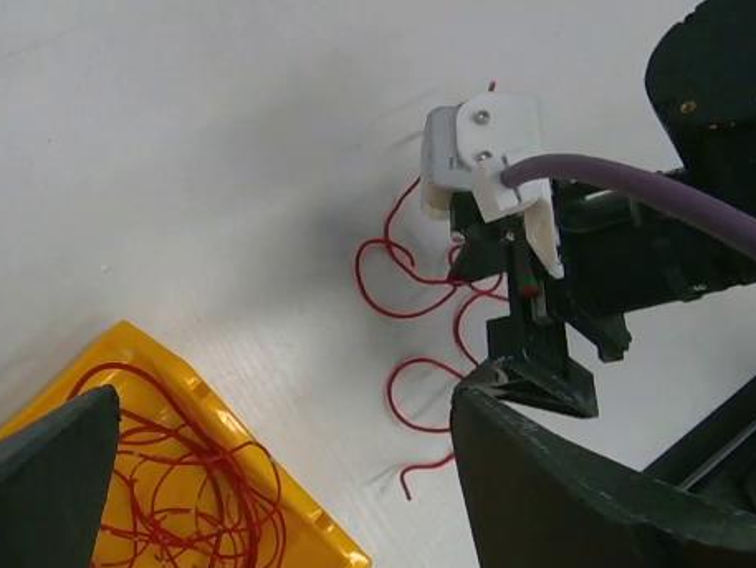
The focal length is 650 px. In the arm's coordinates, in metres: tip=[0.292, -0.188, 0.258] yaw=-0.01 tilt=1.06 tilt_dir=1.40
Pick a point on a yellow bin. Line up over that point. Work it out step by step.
Yellow bin: pixel (325, 563)
Going straight down, the gripper lands at: (178, 418)
Offset right in the image ≈ 0.070 m
Offset up in the image ≈ -0.073 m
Image right, in the arm's axes = (cos(yaw), sin(yaw)) = (cos(-0.01), sin(-0.01)) = (1.000, -0.010)
Image up, in the arm's axes = (-sin(yaw), cos(yaw)) = (0.010, 1.000)
Move = offset right * image right + offset up * image up = 0.070 * (1.000, -0.010) + (-0.073) * (0.010, 1.000) = (0.069, -0.074) m
Goal = tip + move = (0.292, -0.188) + (0.069, -0.074) = (0.361, -0.262) m
Distance to move = sqrt(0.069^2 + (-0.074)^2) = 0.101 m
Lined up before the move (within 0.02 m)? 0.101 >= 0.02, so no
